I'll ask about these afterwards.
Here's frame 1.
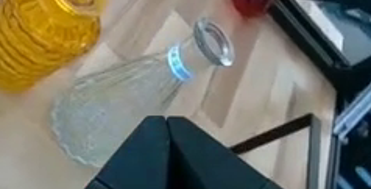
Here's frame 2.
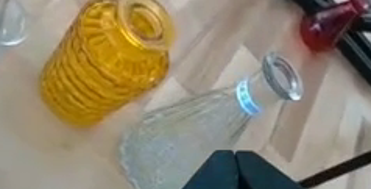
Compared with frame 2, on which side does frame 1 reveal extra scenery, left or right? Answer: right
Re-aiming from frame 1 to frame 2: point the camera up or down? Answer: up
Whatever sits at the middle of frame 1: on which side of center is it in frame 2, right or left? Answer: right
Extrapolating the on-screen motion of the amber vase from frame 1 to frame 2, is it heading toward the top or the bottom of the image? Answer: the bottom
